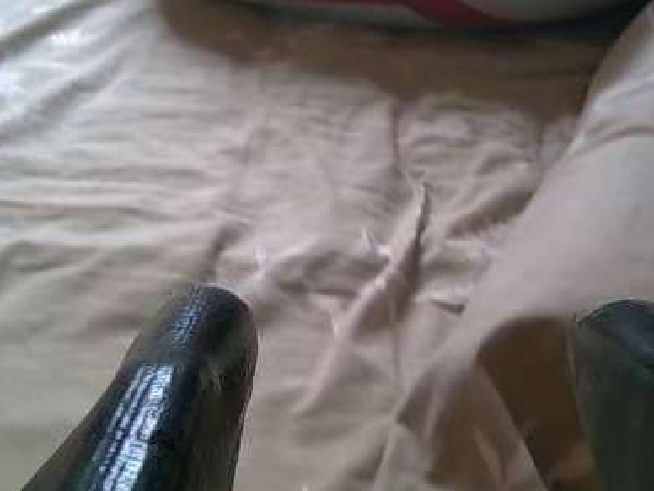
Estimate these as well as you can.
the point at (454, 486) → the point at (439, 356) length (m): 0.066
straight-line distance the point at (346, 70) to the point at (344, 27) (m): 0.089
lens-to-point at (294, 441) distance (m): 0.365
the point at (344, 27) depth (m): 0.777
the point at (439, 356) depth estimate (m): 0.352
